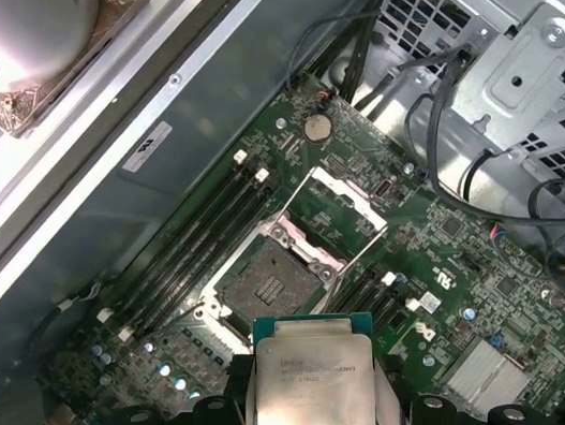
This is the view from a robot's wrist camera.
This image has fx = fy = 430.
The camera sees the round coin battery @ <317, 125> at a depth of 313 mm.
The camera sees the long dark memory sticks @ <204, 228> at a depth of 316 mm.
The camera sees the cpu cover @ <350, 195> at a depth of 285 mm.
The camera sees the silver drive cage @ <529, 54> at a depth of 234 mm.
The camera sees the spot at <281, 210> at a depth of 294 mm.
The camera sees the spot at <207, 87> at a depth of 209 mm.
The spot at <522, 263> has a depth from the camera of 307 mm.
